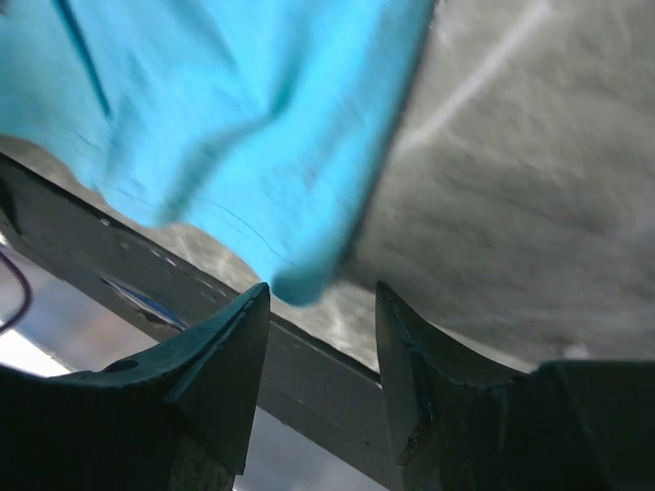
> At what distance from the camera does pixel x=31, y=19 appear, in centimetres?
14.6 cm
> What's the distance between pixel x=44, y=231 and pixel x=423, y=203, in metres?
0.301 m
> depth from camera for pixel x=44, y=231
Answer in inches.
11.6 in
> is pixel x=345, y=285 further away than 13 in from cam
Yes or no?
No
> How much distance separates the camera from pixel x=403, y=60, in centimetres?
9.0 cm
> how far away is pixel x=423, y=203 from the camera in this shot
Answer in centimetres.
11.6 cm
